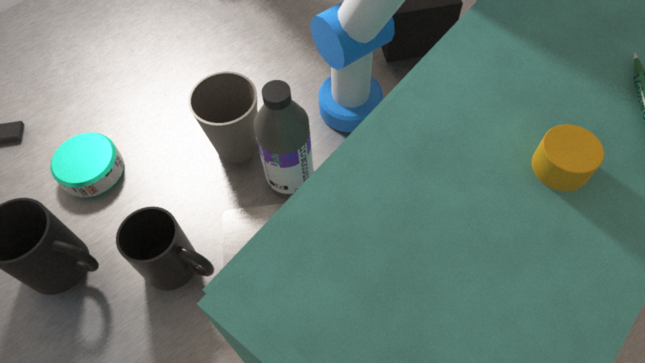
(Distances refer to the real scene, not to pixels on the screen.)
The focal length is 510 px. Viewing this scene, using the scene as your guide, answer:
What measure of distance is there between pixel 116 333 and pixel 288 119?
31.3 cm

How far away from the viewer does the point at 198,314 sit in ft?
1.953

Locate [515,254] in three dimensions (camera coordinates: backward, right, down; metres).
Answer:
(-0.286, 0.108, 0.041)

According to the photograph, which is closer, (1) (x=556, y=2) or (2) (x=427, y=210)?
(2) (x=427, y=210)

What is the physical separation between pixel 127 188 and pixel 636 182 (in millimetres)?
584

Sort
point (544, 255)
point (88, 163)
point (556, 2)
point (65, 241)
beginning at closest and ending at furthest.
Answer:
1. point (544, 255)
2. point (556, 2)
3. point (65, 241)
4. point (88, 163)

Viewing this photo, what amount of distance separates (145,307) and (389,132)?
410 mm

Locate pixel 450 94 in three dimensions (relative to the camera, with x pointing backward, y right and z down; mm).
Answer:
(-345, 86, -58)

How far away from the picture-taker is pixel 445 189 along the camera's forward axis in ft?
1.012

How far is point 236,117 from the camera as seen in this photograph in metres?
0.706

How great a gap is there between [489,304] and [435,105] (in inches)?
5.29

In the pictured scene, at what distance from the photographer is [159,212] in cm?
57.0

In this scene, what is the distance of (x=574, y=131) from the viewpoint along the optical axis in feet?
0.988

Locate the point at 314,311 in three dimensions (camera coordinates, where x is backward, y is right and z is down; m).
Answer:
(-0.274, -0.004, 0.069)

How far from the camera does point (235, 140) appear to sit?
0.644 meters

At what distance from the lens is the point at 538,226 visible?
29.4 centimetres

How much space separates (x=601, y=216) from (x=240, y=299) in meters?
0.211

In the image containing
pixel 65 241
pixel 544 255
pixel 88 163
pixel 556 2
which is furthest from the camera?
pixel 88 163

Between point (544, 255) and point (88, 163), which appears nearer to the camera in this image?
point (544, 255)

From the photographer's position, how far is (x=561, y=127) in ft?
0.993

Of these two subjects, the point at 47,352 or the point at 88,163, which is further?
the point at 88,163

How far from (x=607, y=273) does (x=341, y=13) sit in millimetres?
389

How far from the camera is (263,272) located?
0.285m
